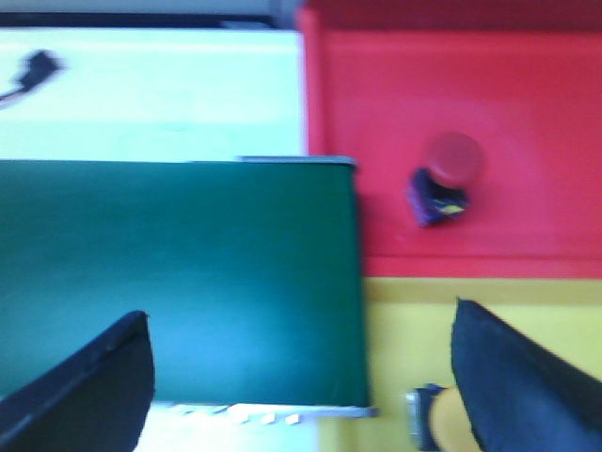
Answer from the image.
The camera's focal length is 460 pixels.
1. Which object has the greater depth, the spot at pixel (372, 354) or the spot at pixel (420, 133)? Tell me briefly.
Farther: the spot at pixel (420, 133)
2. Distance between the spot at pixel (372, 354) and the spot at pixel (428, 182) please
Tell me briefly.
Roughly 13.0 centimeters in a straight line.
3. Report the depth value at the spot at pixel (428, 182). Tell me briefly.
The spot at pixel (428, 182) sits about 33.1 centimeters away.
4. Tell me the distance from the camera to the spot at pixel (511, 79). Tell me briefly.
It's 41.9 centimeters away.
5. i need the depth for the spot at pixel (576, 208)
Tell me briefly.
Its depth is about 37.5 centimeters.
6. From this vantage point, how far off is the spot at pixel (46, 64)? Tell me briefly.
About 40.8 centimeters from the camera.
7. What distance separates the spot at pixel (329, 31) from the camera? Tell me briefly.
About 42.8 centimeters from the camera.
